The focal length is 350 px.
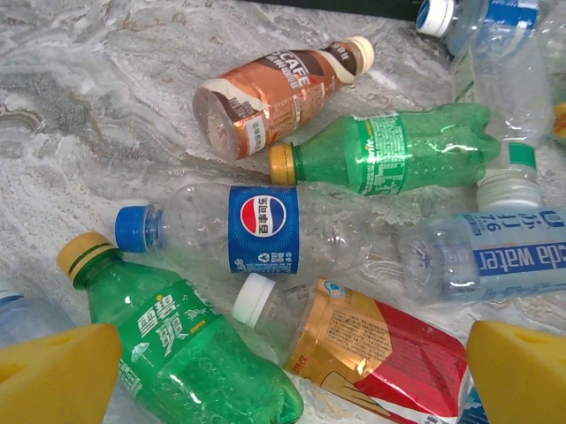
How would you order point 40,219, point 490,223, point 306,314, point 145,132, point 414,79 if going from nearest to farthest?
1. point 306,314
2. point 490,223
3. point 40,219
4. point 145,132
5. point 414,79

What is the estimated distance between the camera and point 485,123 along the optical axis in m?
0.243

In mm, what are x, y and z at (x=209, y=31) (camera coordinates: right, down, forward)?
(-73, -170, 323)

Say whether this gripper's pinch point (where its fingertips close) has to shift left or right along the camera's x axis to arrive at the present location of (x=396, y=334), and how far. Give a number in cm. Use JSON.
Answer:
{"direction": "right", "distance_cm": 5.7}

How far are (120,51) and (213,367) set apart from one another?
0.279 m

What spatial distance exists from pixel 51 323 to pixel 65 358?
7.00 inches

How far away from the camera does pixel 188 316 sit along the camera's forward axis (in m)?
0.178

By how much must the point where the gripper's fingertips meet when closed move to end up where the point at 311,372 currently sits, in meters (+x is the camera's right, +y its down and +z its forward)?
(0.012, 0.050, 0.091)

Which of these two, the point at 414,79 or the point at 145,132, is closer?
the point at 145,132

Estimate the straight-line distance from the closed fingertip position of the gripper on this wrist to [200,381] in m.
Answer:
0.097

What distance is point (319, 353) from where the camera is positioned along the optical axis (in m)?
0.179

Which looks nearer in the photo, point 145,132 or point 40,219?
point 40,219

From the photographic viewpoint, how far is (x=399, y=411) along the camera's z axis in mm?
176

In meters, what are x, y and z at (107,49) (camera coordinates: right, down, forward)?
(-0.158, -0.143, 0.302)

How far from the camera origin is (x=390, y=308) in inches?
7.88

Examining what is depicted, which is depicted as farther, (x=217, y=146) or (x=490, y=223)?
(x=217, y=146)

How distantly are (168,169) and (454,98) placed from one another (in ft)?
0.831

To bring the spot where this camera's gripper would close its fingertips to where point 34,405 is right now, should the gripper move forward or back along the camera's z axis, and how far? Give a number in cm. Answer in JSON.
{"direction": "back", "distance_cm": 2.9}

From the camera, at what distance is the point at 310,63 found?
25.4cm

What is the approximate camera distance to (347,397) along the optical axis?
0.184m

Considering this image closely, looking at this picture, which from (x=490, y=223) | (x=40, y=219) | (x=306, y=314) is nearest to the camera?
(x=306, y=314)

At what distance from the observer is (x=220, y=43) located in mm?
320

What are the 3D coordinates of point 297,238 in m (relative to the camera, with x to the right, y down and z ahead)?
(0.006, 0.015, 0.201)

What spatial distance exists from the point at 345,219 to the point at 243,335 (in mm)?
102

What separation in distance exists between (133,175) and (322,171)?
0.467 ft

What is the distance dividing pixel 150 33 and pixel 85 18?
60 mm

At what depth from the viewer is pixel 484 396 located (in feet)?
0.283
